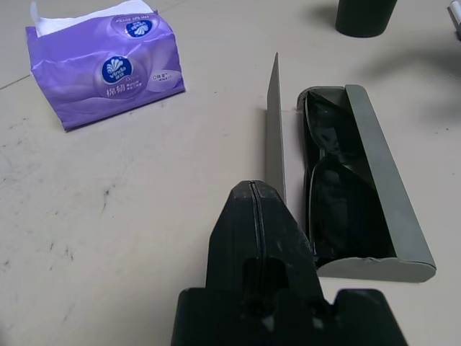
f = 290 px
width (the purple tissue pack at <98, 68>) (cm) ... 8
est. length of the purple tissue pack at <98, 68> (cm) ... 12
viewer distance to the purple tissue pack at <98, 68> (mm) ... 229
